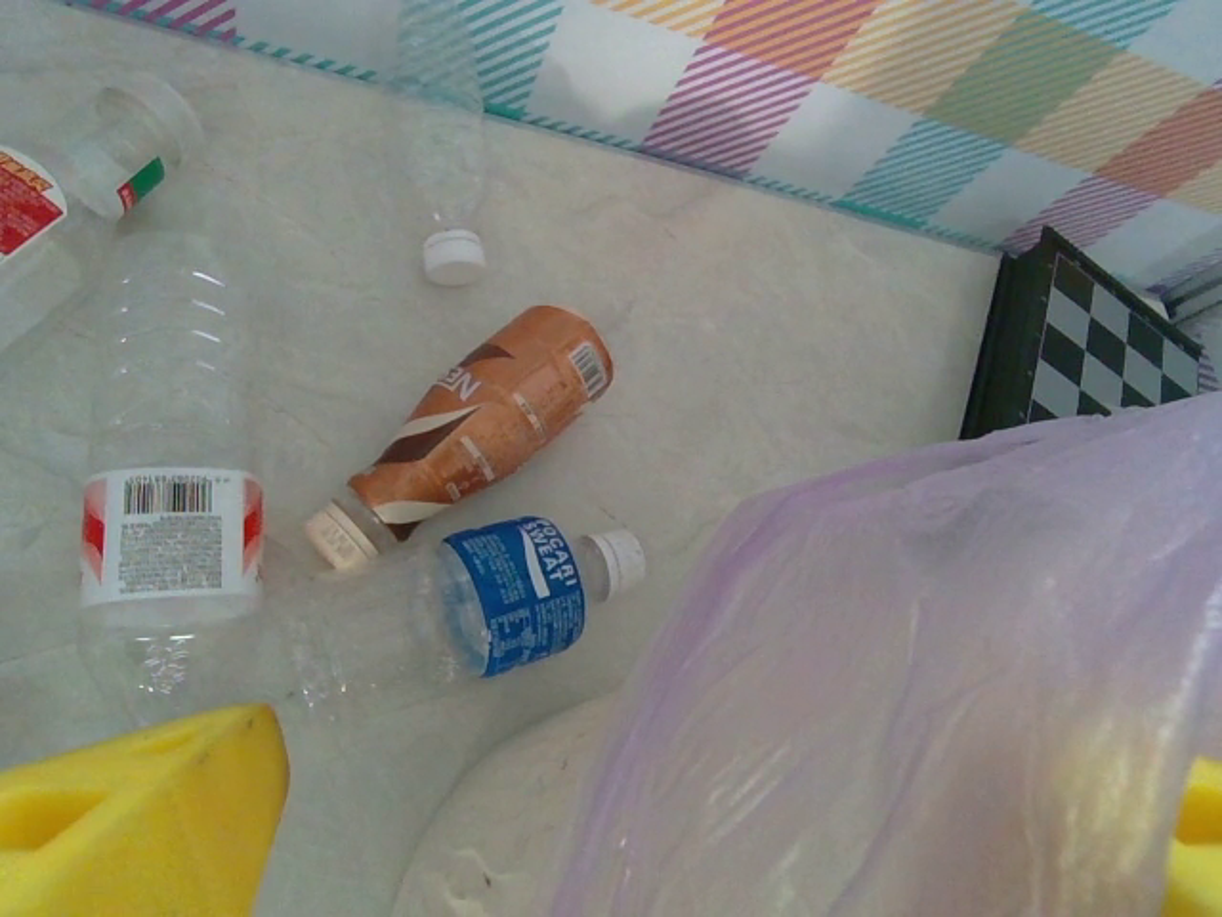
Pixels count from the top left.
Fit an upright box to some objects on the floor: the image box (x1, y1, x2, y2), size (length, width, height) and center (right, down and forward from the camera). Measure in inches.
- clear plastic bottle: [263, 518, 645, 716], [6.2, 2.6, 2.5], [-2.4, 2.5, 13.0] in
- brown bottle: [306, 306, 613, 569], [6.0, 2.1, 2.5], [-2.9, -0.3, 13.9] in

